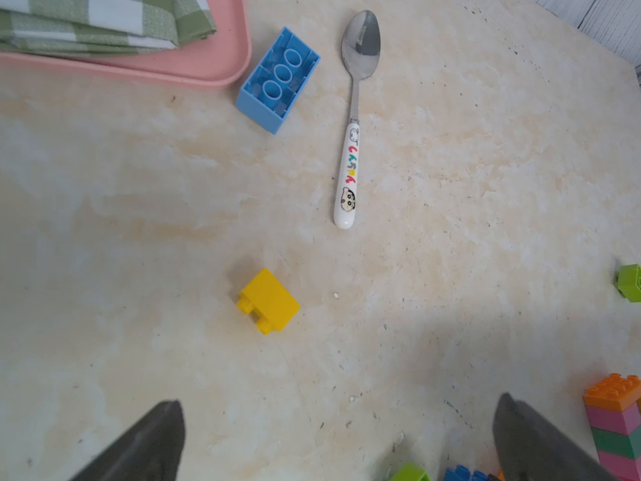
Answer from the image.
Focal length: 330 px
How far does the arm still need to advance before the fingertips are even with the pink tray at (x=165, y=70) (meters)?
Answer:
~0.164 meters
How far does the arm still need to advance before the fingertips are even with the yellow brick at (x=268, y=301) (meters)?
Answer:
~0.092 meters
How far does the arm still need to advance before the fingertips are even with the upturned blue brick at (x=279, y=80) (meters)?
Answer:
~0.176 meters
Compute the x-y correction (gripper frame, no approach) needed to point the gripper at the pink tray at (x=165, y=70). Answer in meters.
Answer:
0.104 meters left; 0.075 meters up
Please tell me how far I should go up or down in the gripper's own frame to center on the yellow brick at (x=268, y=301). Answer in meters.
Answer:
0.038 meters down
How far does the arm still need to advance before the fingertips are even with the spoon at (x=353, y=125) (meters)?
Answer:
~0.207 meters
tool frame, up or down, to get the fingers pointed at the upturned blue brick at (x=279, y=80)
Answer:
Up
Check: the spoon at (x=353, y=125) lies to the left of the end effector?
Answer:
No
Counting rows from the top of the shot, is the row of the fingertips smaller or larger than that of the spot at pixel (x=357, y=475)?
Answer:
Smaller
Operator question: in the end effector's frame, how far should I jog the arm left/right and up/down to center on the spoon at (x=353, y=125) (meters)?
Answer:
0.018 meters right; 0.034 meters up
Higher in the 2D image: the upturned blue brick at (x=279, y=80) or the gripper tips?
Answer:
The upturned blue brick at (x=279, y=80)
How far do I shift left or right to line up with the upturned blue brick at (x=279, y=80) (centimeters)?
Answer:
3.5 centimeters left
